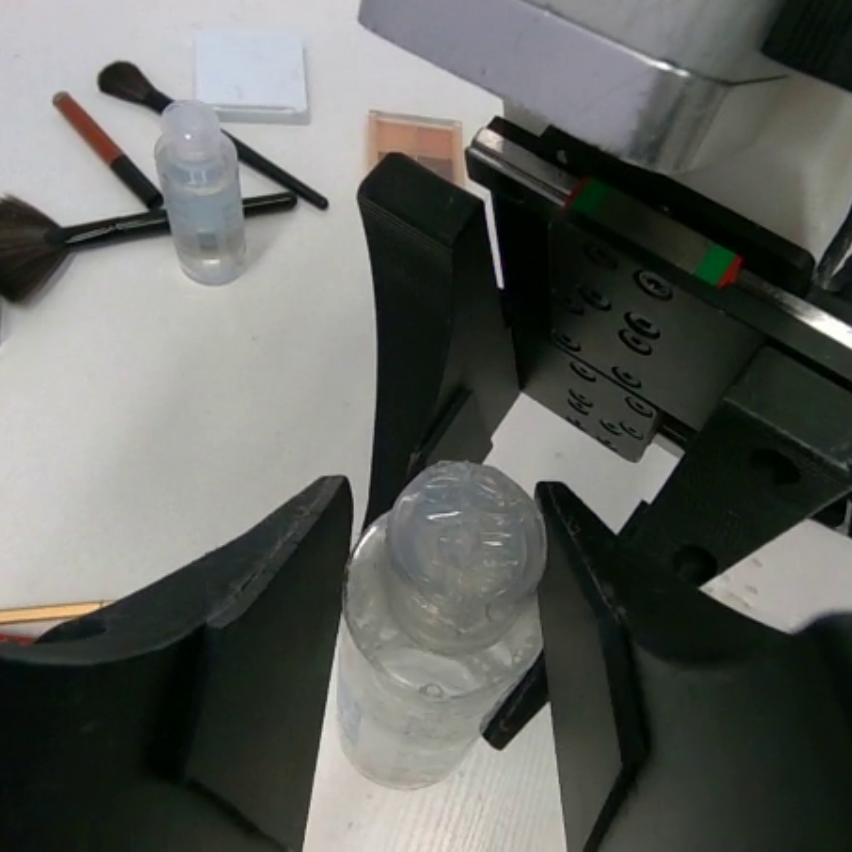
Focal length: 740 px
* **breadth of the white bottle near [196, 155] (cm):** 4
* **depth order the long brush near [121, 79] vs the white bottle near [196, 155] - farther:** long brush
